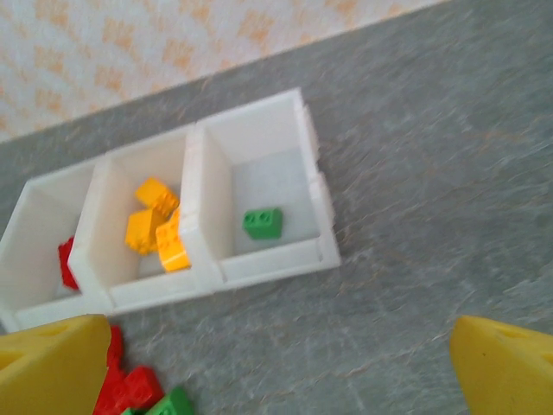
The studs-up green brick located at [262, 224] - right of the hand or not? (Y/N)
N
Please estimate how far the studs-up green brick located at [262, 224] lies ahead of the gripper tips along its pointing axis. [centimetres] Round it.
22 cm forward.
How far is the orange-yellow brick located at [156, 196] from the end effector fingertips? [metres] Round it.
I estimate 0.34 m.
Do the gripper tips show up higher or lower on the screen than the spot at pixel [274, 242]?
The gripper tips are lower in the image.
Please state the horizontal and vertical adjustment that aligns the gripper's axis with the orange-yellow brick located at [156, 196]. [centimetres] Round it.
Shift 15 cm left and 9 cm down.
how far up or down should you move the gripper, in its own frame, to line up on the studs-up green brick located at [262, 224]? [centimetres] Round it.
The gripper should go 9 cm down.
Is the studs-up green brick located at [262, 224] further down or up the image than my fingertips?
In the image, the studs-up green brick located at [262, 224] appears further up.
